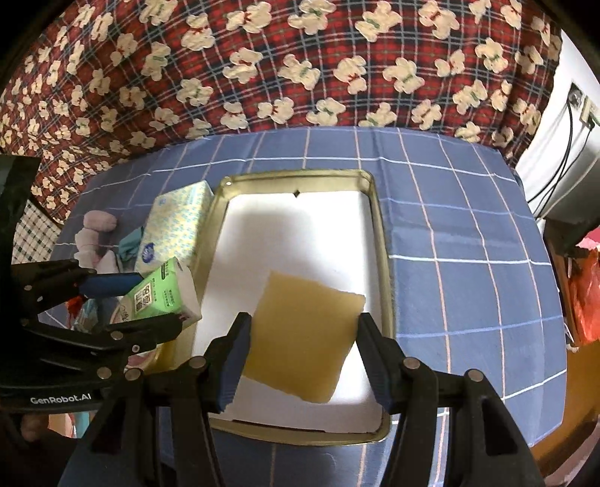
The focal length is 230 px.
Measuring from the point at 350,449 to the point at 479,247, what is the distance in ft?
0.970

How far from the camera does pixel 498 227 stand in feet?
0.847

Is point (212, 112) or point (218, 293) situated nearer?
point (218, 293)

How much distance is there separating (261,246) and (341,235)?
0.311 ft

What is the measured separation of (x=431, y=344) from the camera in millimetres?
205

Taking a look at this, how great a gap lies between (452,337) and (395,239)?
138 millimetres

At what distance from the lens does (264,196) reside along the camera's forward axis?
308 millimetres

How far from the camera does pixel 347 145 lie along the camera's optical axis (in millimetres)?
366

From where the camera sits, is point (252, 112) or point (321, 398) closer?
point (321, 398)

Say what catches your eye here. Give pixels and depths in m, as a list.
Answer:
- tan sponge (305, 330): 0.113 m

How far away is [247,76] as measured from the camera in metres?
0.303

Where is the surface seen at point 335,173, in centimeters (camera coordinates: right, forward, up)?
(4.1, 27.0, 10.5)

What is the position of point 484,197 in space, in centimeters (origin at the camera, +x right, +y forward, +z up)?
(30.4, 28.7, 10.1)

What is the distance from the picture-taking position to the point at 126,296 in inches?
5.43

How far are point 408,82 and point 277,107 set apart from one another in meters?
0.253

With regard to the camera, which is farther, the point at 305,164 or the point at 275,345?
the point at 305,164

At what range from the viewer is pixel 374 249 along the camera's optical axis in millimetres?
254

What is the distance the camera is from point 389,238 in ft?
0.883
